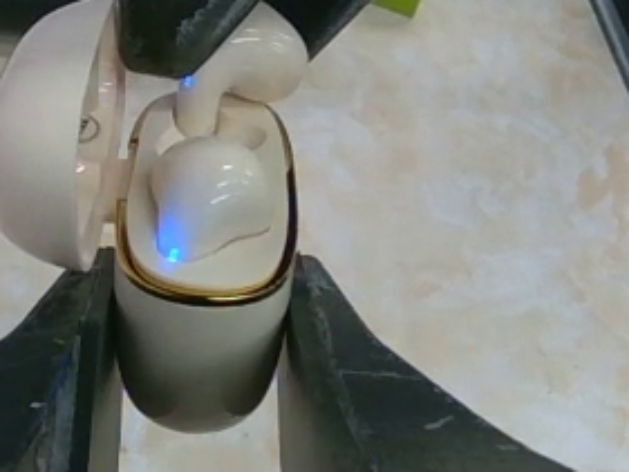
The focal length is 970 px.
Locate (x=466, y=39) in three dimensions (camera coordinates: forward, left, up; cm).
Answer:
(54.2, -8.3, 11.0)

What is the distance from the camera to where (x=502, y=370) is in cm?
42.3

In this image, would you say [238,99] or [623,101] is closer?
[238,99]

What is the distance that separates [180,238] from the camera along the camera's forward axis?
0.367ft

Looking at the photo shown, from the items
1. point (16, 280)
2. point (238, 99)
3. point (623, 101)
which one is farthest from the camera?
point (623, 101)

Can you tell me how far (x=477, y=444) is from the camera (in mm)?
82

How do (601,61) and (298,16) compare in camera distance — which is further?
(601,61)

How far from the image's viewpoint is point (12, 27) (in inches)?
18.00

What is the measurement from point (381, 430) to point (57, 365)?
1.32 inches

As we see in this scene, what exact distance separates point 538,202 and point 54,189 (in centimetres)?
40.0

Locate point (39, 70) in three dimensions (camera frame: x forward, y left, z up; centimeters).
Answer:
(11.1, 3.3, 2.0)

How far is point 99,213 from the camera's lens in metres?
0.114

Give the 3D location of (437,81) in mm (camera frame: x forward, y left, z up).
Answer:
(517, -63, 82)

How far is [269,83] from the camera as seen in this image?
13.8 centimetres

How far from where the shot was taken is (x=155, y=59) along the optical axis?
131 millimetres

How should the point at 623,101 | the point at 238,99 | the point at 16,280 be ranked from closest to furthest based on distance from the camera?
the point at 238,99 < the point at 16,280 < the point at 623,101

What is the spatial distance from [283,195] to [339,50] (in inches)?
15.93

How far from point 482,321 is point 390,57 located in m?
0.160

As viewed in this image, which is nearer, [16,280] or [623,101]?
[16,280]

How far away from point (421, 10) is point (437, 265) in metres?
0.174

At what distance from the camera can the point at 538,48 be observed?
551 mm

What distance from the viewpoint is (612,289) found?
1.514 ft

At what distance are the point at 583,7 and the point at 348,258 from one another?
24.7 cm
